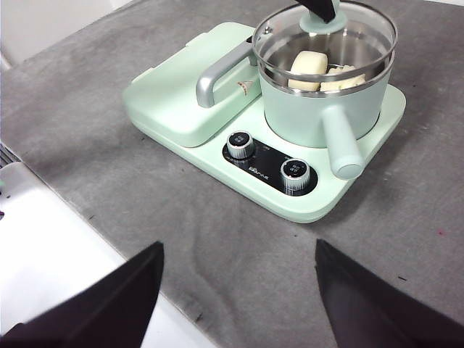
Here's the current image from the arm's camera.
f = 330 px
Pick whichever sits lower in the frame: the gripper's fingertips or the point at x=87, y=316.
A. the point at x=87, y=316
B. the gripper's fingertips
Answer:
A
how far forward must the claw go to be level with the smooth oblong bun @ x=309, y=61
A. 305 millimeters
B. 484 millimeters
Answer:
A
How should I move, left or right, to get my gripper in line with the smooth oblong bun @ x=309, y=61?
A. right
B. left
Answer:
A
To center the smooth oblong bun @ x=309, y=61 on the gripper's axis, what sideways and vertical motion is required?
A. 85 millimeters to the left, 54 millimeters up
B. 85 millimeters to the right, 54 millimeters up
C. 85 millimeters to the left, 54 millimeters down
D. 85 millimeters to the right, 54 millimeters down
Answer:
B
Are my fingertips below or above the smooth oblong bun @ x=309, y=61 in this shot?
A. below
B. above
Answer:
A
